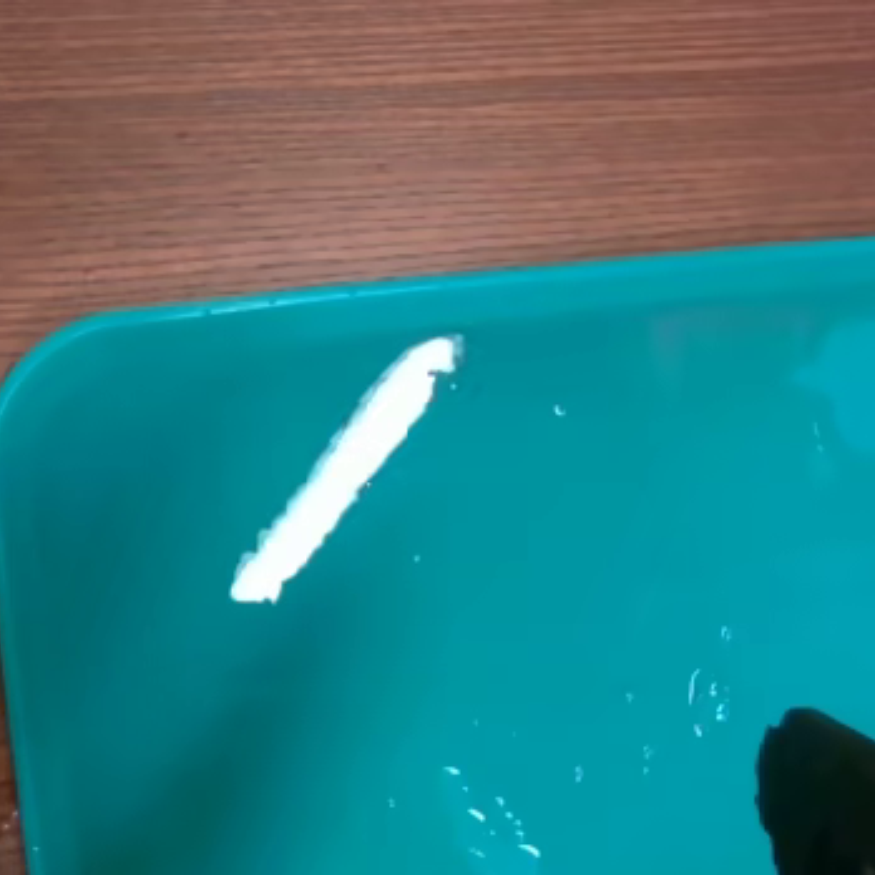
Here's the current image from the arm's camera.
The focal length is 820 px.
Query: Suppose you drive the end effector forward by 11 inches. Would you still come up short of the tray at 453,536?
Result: No
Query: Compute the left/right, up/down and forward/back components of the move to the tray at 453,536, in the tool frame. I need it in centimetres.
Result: right by 3.0, then down by 8.1, then forward by 17.6
